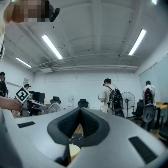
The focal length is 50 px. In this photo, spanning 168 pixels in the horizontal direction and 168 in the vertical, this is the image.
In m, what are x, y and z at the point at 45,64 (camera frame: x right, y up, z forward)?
(-2.377, 1.259, 2.579)

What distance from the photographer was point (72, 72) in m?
3.159

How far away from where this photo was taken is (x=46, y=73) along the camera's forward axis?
3459 mm

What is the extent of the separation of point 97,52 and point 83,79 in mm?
1885

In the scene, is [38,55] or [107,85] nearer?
[107,85]

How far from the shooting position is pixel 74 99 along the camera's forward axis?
263.2 centimetres

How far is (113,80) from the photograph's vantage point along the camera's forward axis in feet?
8.759

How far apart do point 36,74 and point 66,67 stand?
357.5cm

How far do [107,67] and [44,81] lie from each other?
4.255 metres

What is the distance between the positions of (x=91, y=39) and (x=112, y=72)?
211.5 cm

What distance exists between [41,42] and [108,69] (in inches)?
154.57

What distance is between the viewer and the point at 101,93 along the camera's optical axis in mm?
1124

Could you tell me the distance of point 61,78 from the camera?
3.114m

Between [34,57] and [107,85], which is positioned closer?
[107,85]

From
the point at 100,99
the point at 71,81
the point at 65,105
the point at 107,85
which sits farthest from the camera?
the point at 71,81

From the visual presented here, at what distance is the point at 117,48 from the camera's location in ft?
7.556

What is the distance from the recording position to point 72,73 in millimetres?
3127

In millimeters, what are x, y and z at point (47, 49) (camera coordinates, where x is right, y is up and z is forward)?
(-1917, 1852, 2080)

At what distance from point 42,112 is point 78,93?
196.4 cm

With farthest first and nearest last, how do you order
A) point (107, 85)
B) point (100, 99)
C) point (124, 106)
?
point (124, 106) > point (107, 85) > point (100, 99)

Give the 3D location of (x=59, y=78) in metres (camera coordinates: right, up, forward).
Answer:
(-1.640, 0.384, 3.158)

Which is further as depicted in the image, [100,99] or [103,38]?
[103,38]

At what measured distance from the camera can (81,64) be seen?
301.5 cm
